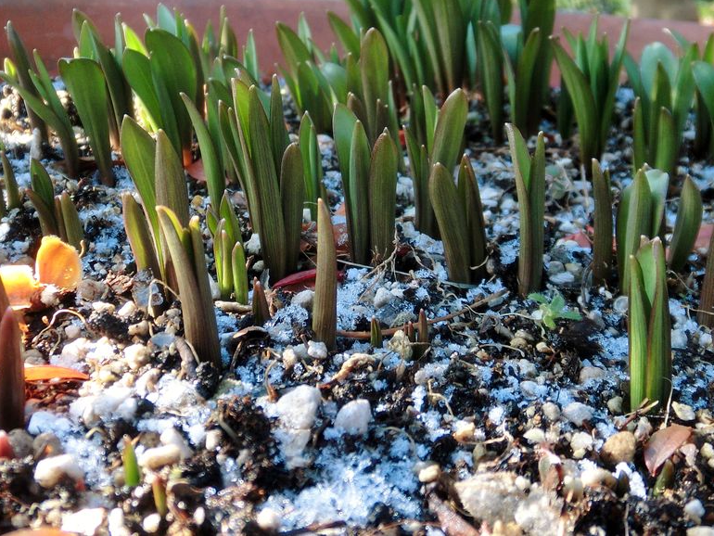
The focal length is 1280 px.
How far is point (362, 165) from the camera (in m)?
0.370
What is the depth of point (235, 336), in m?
0.350
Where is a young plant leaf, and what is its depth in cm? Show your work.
Position in the image: (325, 280)
Opposite edges: (323, 200), (326, 347)
Size in the image = sqrt((326 - 323)^2 + (347 - 200)^2) = 147 px
Real size: about 3.9 cm
Distance = focal length * real size / size in the image = 1280 * 3.9 / 147 = 34.0 cm
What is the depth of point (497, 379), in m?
0.347
